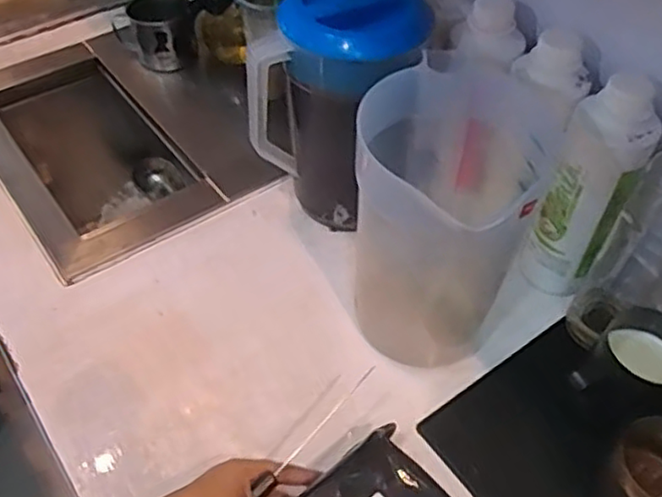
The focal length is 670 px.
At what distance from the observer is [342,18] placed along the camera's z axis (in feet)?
2.153

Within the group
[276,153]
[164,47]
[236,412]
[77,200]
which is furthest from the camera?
[77,200]

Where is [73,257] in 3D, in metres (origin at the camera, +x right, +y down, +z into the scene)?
(-0.302, 0.010, 0.788)

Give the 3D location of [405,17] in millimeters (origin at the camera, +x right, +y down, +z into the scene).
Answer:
(74, -230, 664)

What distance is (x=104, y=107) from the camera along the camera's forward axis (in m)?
1.165

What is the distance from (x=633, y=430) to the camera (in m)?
0.547

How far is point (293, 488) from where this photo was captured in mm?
566

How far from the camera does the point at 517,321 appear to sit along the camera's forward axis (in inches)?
29.04

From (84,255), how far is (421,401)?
0.424m

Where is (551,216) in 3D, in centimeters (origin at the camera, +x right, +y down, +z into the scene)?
(22.6, -3.3, 68.7)

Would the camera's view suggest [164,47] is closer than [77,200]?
Yes

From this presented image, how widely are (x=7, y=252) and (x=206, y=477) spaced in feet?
1.456

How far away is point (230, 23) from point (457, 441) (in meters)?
0.698

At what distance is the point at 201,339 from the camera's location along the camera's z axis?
0.737 m

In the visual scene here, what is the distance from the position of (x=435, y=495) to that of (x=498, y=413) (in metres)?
0.144

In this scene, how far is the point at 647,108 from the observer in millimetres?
584

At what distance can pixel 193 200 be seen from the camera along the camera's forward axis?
0.841 m

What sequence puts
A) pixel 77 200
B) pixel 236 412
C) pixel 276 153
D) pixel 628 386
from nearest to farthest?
pixel 628 386 < pixel 236 412 < pixel 276 153 < pixel 77 200

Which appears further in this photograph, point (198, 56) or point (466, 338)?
point (198, 56)

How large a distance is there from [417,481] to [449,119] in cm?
34.2

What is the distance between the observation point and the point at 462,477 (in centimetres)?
62.9

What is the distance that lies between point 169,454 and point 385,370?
0.228 metres

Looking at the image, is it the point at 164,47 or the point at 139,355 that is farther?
the point at 164,47
